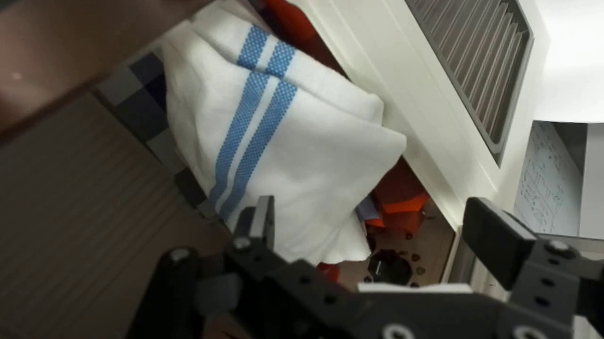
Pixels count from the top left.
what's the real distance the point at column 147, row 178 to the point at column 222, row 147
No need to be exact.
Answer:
around 21 centimetres
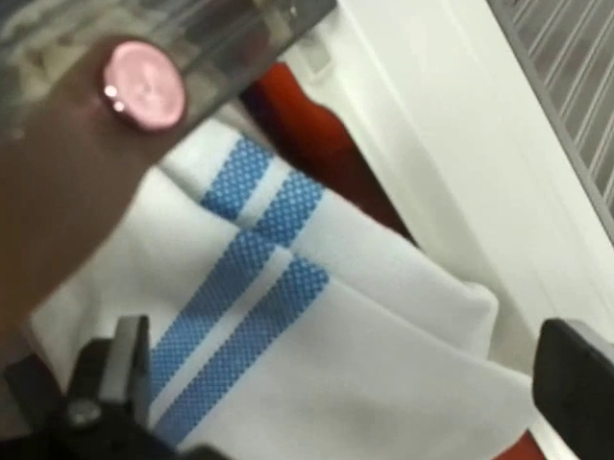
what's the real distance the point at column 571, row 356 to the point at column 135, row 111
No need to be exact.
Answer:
around 11 centimetres
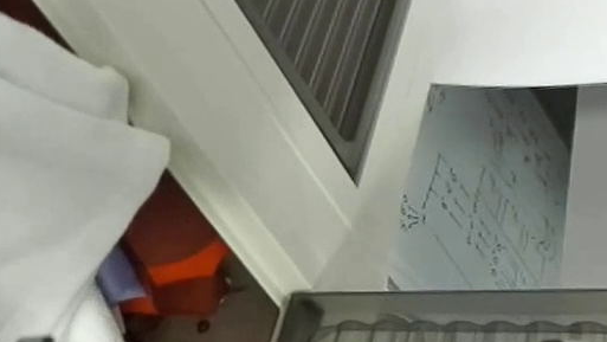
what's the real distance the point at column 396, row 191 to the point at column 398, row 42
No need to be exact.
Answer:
around 7 centimetres
